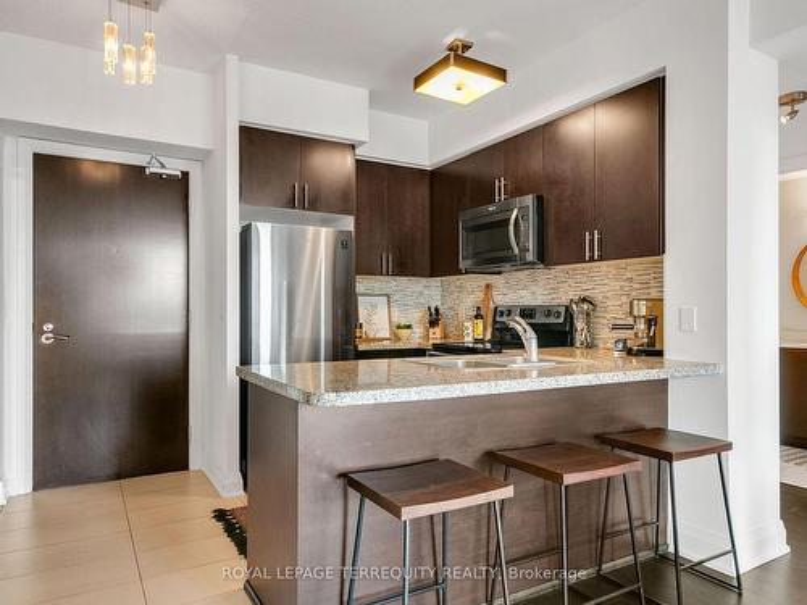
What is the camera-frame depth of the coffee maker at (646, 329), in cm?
291.4
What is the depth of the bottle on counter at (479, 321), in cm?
434.0
